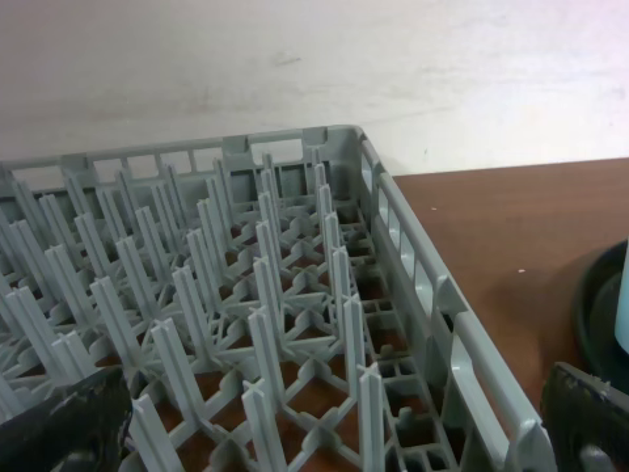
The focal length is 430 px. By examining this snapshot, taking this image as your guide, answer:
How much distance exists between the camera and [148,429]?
23.8 centimetres

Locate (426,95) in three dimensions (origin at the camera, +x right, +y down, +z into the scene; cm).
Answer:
(15.1, -18.9, 56.4)

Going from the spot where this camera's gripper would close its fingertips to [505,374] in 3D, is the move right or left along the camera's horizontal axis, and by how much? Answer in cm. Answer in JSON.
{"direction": "right", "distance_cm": 7.7}

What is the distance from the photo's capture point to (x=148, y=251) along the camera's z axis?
394 mm

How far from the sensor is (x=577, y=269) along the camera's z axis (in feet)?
1.283

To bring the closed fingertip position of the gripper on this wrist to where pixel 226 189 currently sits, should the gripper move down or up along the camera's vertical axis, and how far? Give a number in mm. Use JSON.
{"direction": "up", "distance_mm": 87}

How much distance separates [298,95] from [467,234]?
28.5 centimetres

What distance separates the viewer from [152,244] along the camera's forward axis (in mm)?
395

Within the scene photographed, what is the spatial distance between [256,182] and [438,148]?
0.263 m

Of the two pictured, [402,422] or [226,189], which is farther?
[226,189]

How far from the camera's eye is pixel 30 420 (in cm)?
7.2

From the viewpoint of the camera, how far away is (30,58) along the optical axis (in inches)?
21.82

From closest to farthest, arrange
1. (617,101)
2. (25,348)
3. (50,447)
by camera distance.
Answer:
(50,447) → (25,348) → (617,101)

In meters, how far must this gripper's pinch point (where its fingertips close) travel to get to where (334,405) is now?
0.200

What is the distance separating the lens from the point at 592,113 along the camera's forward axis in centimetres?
56.9

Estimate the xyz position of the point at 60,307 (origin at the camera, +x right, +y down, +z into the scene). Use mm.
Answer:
(-228, 64, 395)

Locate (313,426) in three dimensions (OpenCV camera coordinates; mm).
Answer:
(0, 115, 257)

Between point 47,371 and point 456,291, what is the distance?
28.9 centimetres

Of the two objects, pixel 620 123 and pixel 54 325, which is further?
pixel 620 123

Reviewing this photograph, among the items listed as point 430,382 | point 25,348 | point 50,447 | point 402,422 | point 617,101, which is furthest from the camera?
point 617,101

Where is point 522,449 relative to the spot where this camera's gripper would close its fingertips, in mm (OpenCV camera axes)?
(75, 47, 61)

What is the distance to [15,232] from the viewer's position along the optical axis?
0.387 meters

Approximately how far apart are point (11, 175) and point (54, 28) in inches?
7.43

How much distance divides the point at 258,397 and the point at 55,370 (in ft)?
0.661

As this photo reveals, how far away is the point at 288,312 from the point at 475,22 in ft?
1.407

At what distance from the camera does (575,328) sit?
30.7 cm

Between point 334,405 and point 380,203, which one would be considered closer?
point 334,405
